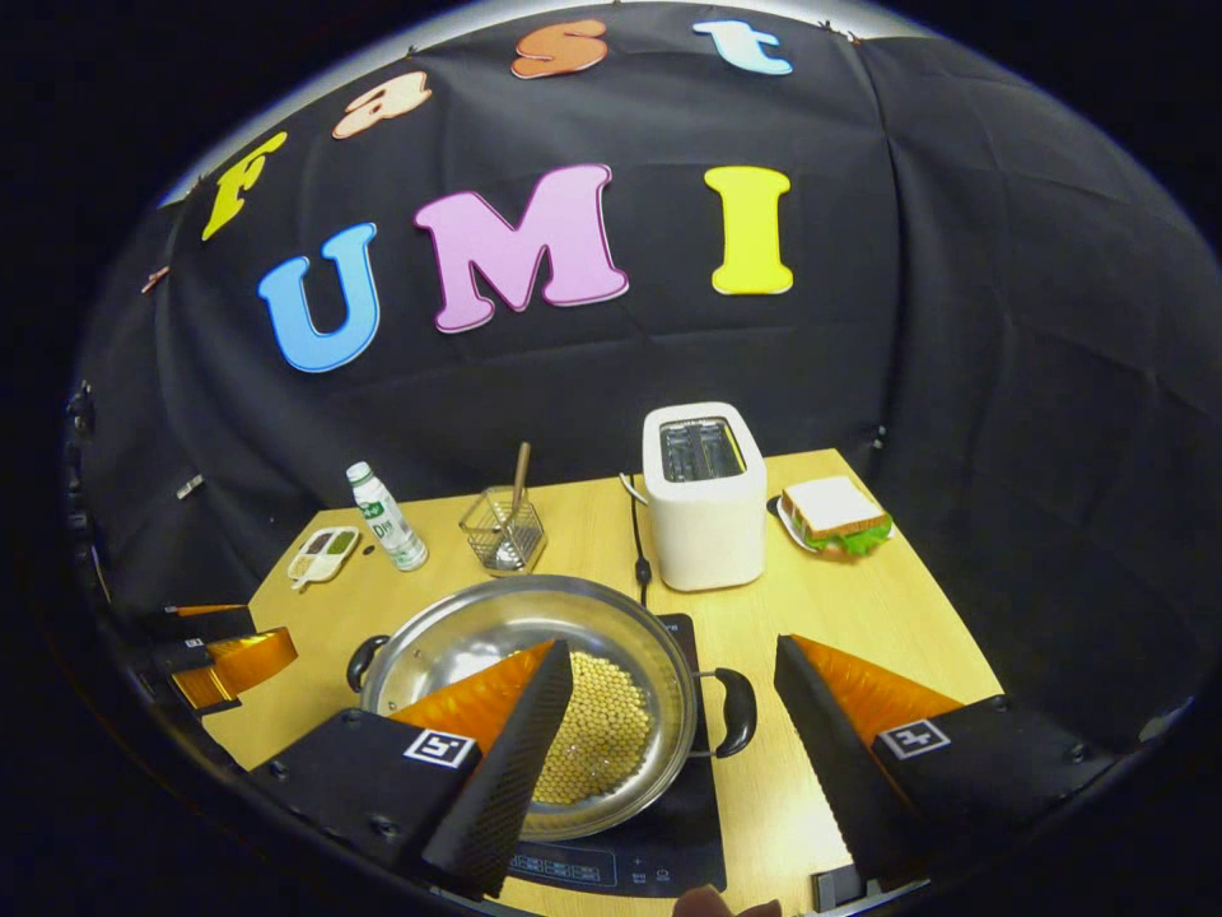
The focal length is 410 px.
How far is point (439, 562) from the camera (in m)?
0.58
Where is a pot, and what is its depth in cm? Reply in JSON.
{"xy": [474, 632], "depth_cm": 32.2}
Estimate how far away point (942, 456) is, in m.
0.79
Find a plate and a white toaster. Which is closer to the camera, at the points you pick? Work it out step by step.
Plate: at (793, 531), depth ≈ 53.5 cm
White toaster: at (702, 504), depth ≈ 39.8 cm
Compare the depths: 39.8 < 53.5
Closer to the camera: white toaster
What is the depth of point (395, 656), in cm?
26.2
